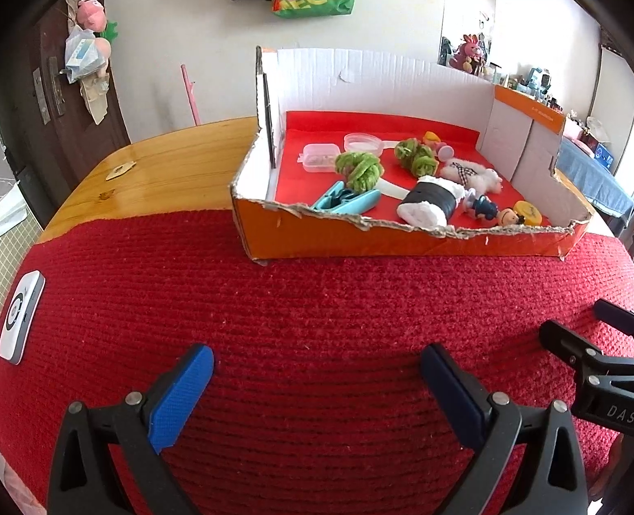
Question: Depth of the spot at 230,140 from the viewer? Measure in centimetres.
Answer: 28.5 centimetres

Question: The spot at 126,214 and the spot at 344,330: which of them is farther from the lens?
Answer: The spot at 126,214

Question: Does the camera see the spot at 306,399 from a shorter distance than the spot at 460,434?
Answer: No

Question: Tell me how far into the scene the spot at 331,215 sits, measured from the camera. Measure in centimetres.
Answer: 10.2 centimetres

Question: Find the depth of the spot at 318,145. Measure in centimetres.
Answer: 21.3 centimetres

